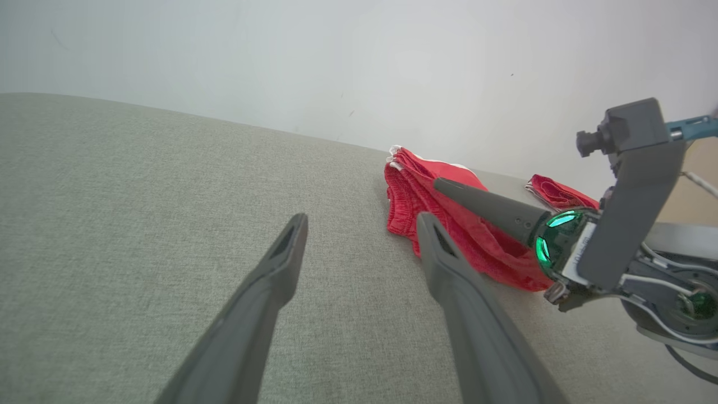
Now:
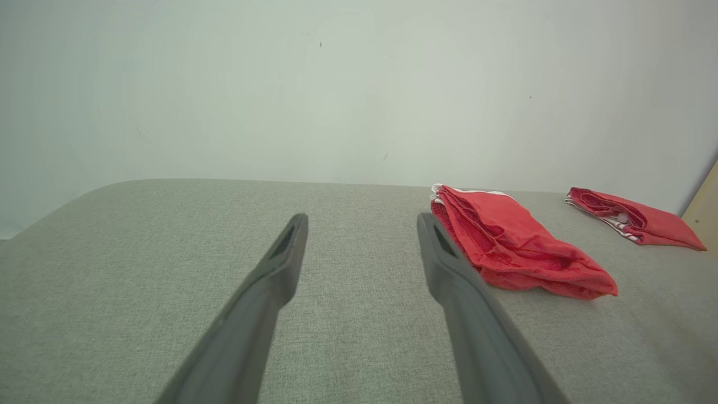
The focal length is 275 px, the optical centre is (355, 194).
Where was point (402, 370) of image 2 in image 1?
[306, 359]
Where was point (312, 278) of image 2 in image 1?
[219, 236]
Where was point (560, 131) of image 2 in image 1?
[533, 116]
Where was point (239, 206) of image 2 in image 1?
[152, 139]
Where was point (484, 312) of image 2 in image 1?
on the gripper
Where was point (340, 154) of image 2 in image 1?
[299, 101]
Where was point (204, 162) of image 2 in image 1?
[134, 86]
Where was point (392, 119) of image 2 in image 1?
[363, 70]
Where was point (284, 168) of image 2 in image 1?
[232, 107]
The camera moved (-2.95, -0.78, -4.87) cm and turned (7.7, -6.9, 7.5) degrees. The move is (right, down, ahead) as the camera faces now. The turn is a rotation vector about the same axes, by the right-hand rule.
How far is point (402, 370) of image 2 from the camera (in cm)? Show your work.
Match in image 1: (306, 359)
Lens distortion: small
Without the rotation = (306, 359) rotated by (-7.7, 6.9, -7.5) degrees = (363, 415)
Disparity in y = 415 − 370 = 45 px
Pixels from centre = 415 − 194 = 221 px
Depth = (focal length × move down − pixels from centre × move ahead) ÷ disparity = (275 × (-0.78) − 221 × (-4.87)) ÷ 45 = (-214.5 − (-1076.27)) ÷ 45 = 861.77 ÷ 45 = 19.2 cm
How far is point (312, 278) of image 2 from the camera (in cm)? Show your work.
Match in image 1: (219, 236)
Lens distortion: small
Without the rotation = (219, 236) rotated by (-7.7, 6.9, -7.5) degrees = (263, 287)
Disparity in x = 263 − 312 = -49 px
Pixels from centre = 263 − 355 = -92 px
Depth = (focal length × move right − pixels from centre × move ahead) ÷ disparity = (275 × (-2.95) − (-92) × (-4.87)) ÷ (-49) = (-811.25 − 448.04) ÷ (-49) = -1259.29 ÷ (-49) = 25.7 cm
